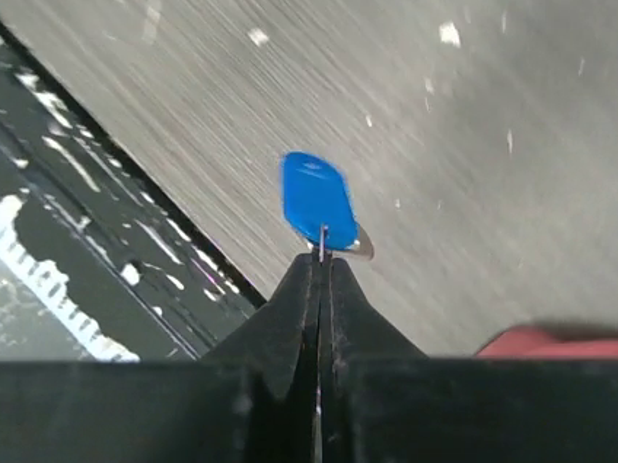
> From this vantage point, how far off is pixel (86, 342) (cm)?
About 42 cm
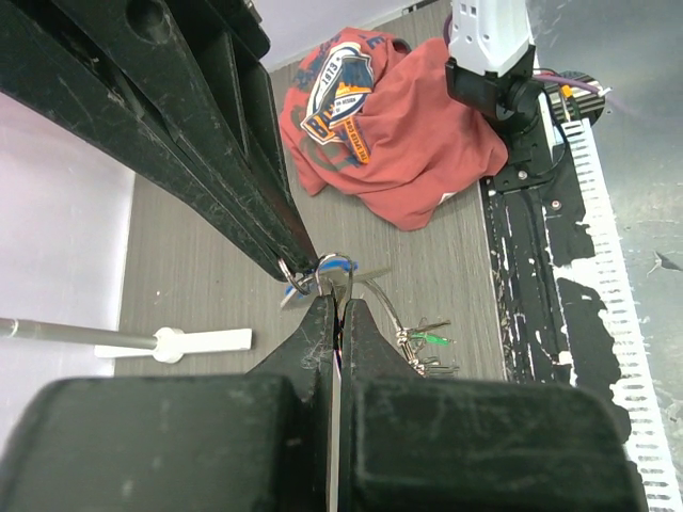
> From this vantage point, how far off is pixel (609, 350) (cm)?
About 44 cm
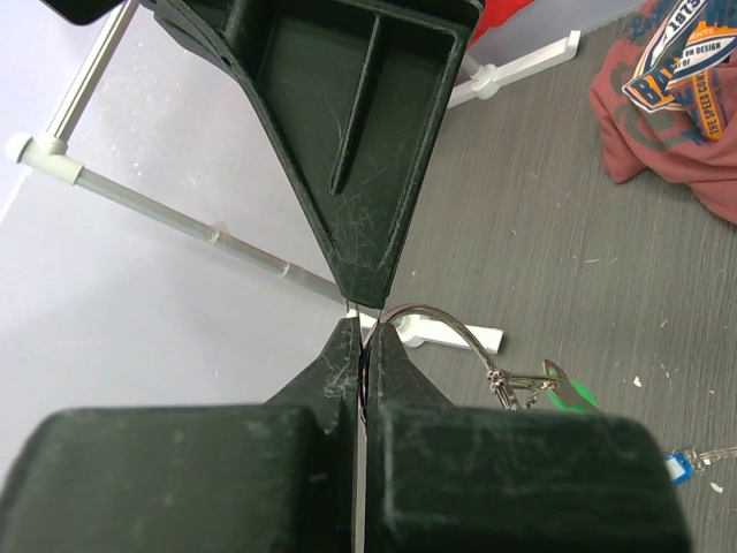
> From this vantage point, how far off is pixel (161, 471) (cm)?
About 3 cm
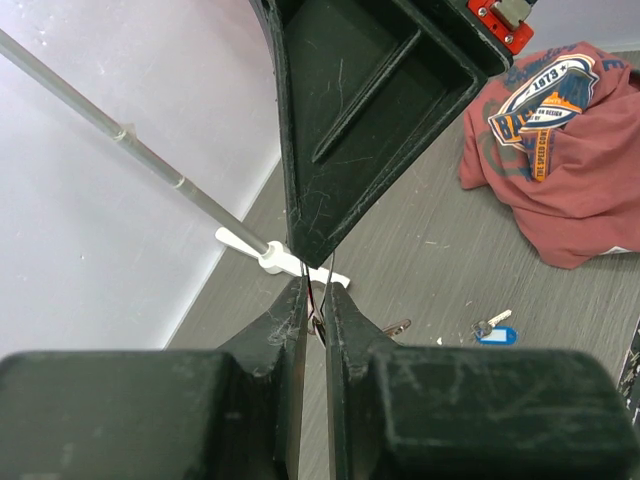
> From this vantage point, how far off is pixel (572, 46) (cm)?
About 52 cm
